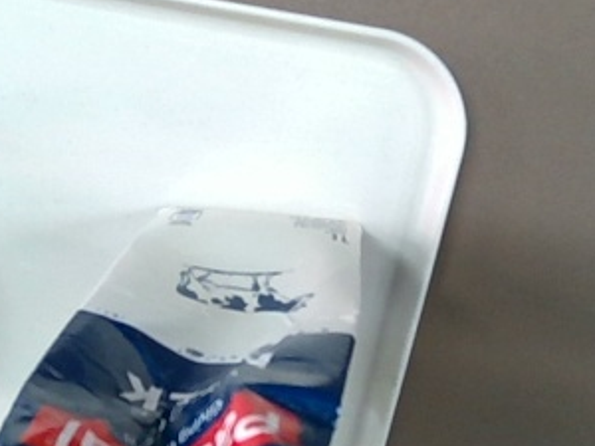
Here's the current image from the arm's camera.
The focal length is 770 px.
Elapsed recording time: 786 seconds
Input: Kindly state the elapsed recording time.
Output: The elapsed recording time is 786 seconds.
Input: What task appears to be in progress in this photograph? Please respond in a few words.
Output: Handling a package on a tray
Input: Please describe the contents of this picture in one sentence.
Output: A package with white, dark blue and red areas and a drawing of a cow is seen upside down over a white tray, beside a plain brownish surface.
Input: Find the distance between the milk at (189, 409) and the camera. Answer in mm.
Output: The depth is 140 millimeters.
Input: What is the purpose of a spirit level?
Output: A spirit level is used to check whether a surface is exactly horizontal or vertical.
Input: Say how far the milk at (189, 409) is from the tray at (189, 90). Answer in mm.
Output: The distance is about 159 millimeters.
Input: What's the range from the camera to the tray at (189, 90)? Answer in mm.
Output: About 275 millimeters from the camera.
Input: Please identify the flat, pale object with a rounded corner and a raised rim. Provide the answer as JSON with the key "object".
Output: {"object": "tray"}
